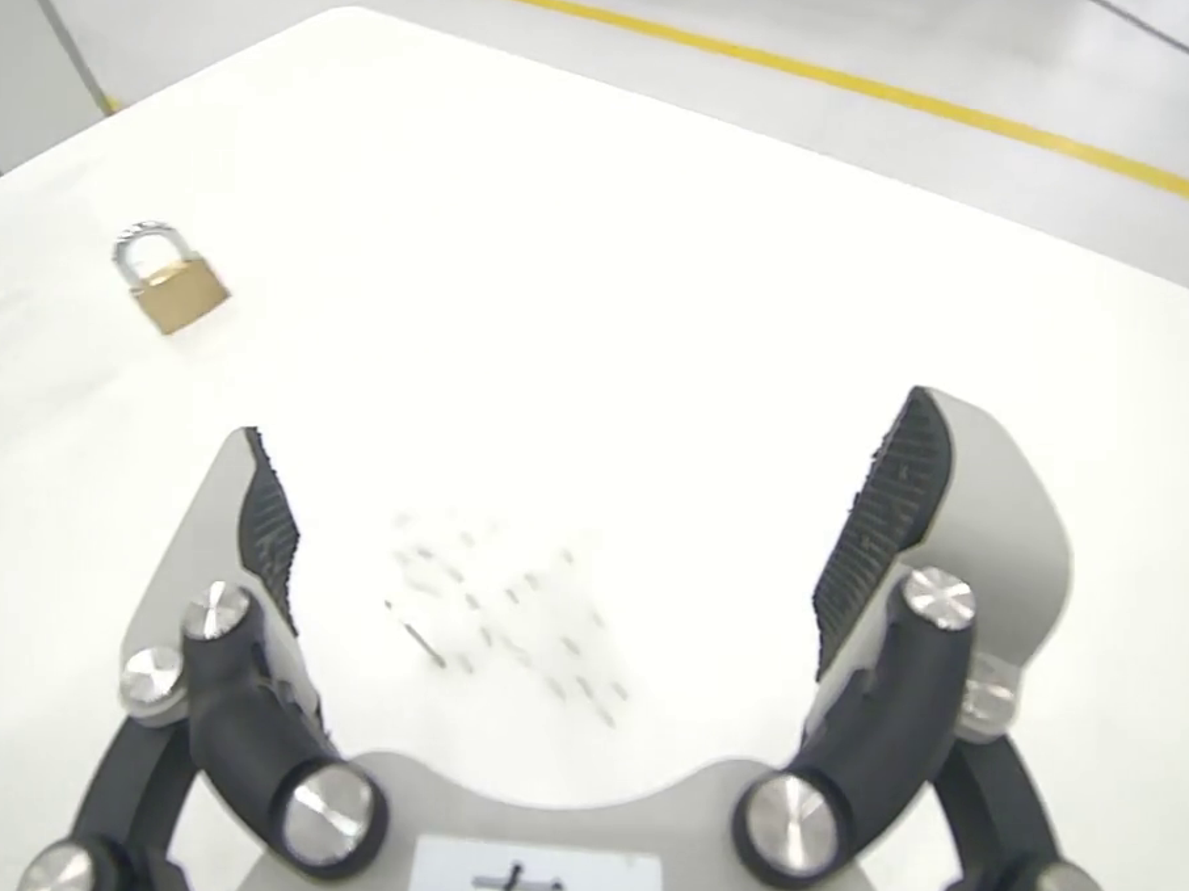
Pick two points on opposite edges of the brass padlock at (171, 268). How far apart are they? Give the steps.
Actual span ≈ 4.1 cm
Opposite edges: (134, 296), (193, 252)
Apparent span = √((193 - 134)² + (296 - 252)²) = 74 px
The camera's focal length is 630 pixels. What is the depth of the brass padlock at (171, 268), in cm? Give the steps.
Distance from the camera = focal length · actual span / apparent span = 630 · 4.1 / 74 = 34.9 cm
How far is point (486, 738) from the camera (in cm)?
21.6
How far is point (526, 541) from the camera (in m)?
0.260
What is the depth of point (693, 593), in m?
0.240
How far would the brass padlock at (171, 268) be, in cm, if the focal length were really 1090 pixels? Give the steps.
Distance from the camera = focal length · actual span / apparent span = 1090 · 4.1 / 74 = 60.4 cm
